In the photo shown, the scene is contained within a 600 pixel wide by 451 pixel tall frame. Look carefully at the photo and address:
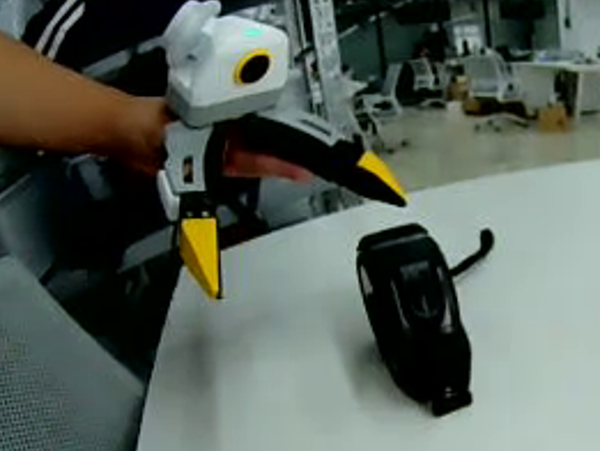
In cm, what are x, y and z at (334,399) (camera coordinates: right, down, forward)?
(1.8, 10.2, 27.8)

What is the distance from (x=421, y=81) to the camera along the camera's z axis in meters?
5.041

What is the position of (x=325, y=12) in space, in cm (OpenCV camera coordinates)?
(1.7, -44.5, 96.3)

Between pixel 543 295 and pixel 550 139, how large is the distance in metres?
3.942

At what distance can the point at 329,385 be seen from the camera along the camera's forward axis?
0.292 meters

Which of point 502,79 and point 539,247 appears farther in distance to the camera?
point 502,79

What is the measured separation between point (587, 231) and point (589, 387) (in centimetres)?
22.7

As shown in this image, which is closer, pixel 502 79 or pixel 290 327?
pixel 290 327

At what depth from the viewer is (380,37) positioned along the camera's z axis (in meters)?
5.318

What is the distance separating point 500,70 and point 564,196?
450.2 centimetres

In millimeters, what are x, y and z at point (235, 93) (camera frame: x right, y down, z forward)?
(-48, -90, 325)

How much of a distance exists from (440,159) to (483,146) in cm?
46.4

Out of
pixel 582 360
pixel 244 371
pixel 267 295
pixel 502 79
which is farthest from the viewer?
pixel 502 79

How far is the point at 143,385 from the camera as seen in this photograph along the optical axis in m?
0.390

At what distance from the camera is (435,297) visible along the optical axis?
24.3 centimetres

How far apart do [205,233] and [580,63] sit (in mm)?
4989

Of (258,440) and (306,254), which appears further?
(306,254)

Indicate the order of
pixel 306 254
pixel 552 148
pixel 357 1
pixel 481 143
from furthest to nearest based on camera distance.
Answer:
1. pixel 357 1
2. pixel 481 143
3. pixel 552 148
4. pixel 306 254

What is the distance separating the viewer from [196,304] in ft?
1.558

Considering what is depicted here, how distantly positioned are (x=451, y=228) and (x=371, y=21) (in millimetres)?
5406

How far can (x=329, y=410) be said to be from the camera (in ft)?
0.883

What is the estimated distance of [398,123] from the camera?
4858mm

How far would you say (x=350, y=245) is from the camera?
0.496 m
